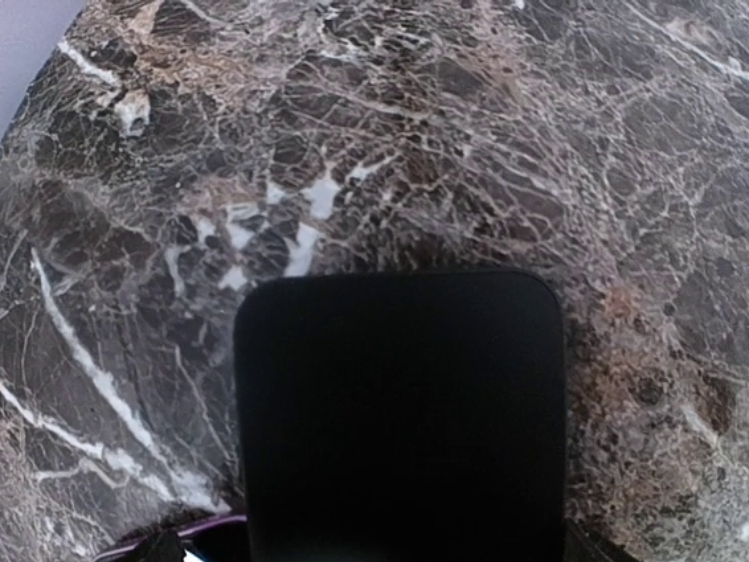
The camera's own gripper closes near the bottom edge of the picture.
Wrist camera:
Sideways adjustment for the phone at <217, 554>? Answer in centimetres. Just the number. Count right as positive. -3.9
